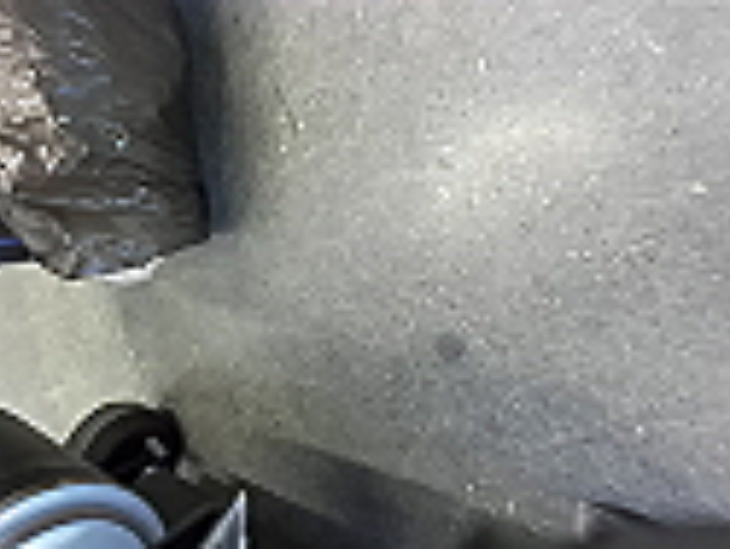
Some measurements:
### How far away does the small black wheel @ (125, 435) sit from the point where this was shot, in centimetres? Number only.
59.7

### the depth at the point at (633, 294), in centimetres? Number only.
30.1

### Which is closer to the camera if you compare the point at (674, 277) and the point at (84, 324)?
point at (674, 277)

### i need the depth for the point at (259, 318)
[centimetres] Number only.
50.7

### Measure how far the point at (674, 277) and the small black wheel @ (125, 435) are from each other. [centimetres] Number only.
57.0

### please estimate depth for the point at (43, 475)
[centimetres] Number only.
27.9

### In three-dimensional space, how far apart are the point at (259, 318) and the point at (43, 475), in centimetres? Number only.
24.9

